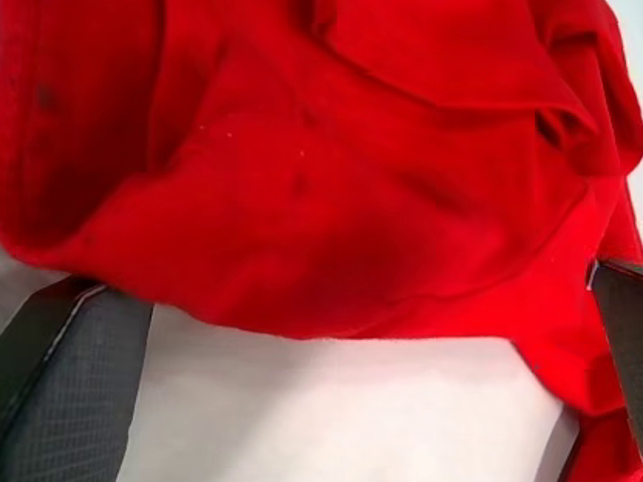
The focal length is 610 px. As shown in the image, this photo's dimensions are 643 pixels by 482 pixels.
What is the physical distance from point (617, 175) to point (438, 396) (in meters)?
0.095

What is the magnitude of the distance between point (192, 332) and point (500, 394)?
116mm

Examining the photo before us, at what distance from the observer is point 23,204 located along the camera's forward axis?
0.083 meters

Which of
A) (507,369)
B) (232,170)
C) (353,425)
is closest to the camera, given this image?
(232,170)

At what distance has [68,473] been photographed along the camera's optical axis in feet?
0.221

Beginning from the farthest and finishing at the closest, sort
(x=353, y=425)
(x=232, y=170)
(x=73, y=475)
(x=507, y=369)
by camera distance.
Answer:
(x=507, y=369) → (x=353, y=425) → (x=232, y=170) → (x=73, y=475)

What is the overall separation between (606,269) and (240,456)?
70 mm

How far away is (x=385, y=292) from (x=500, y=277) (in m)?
0.042

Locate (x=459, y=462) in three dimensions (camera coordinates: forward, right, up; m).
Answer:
(0.161, 0.037, -0.059)

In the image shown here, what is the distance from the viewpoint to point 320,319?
113 mm

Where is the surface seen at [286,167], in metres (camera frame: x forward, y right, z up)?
(0.107, -0.006, 0.013)

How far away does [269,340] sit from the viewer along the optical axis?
11.4 centimetres

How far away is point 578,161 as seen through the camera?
0.606 ft

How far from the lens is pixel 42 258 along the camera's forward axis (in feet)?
0.263

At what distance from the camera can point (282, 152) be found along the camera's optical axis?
10.6cm

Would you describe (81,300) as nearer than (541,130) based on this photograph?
Yes

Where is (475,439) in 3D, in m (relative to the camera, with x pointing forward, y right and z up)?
(0.169, 0.043, -0.056)

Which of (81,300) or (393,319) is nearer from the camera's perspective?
(81,300)

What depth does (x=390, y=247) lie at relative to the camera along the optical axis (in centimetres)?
12.4

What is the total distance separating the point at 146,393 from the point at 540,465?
15.0 cm

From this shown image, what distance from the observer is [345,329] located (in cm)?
11.8

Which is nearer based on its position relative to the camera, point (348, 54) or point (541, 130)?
point (348, 54)
